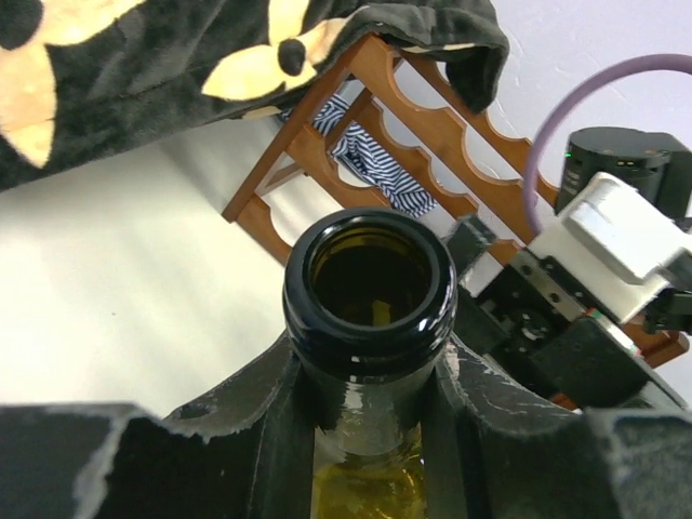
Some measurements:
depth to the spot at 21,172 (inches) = 12.5
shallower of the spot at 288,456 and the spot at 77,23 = spot at 288,456
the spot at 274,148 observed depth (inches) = 19.4
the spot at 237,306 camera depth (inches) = 19.0
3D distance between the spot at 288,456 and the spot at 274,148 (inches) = 17.1
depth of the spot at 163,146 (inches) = 22.2
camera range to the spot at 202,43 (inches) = 14.3
